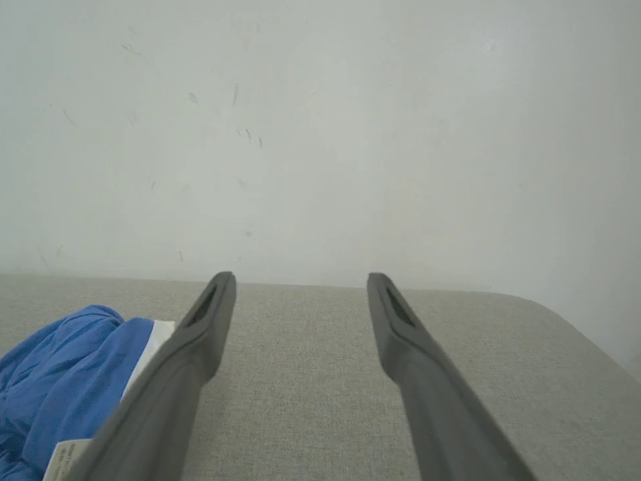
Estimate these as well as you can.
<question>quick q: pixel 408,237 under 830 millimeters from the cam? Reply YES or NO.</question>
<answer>YES</answer>
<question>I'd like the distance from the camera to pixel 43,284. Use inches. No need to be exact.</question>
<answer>17 inches</answer>
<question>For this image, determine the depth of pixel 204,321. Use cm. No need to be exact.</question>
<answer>9 centimeters</answer>
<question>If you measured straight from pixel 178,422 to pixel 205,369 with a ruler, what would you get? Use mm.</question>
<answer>16 millimeters</answer>
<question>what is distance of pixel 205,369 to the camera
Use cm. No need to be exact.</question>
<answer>8 centimeters</answer>
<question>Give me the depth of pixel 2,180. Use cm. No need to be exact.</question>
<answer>52 centimeters</answer>
